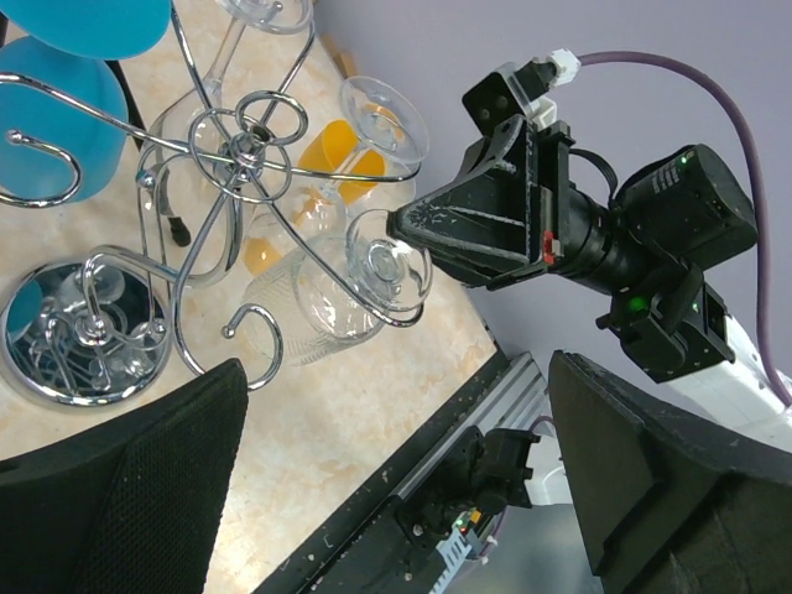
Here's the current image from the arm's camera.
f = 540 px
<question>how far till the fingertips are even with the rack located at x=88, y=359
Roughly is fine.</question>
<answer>It's 7 in.</answer>
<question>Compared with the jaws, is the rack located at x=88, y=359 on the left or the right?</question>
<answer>My answer: left.</answer>
